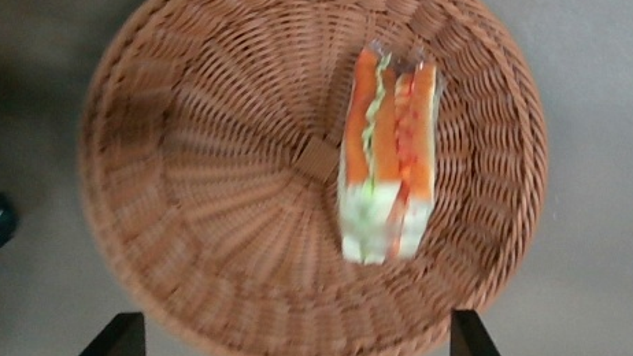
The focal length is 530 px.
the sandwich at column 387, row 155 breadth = 1.9in.
